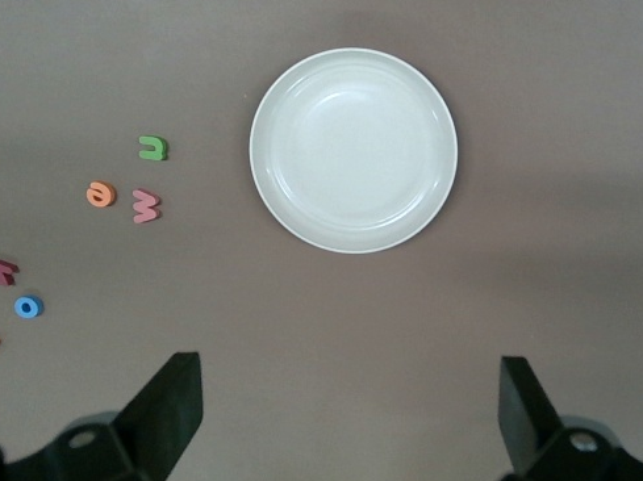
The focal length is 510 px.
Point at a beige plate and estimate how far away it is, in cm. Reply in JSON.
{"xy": [355, 151], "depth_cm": 50.6}
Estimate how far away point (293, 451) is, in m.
0.589
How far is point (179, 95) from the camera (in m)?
0.502
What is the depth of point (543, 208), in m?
0.517
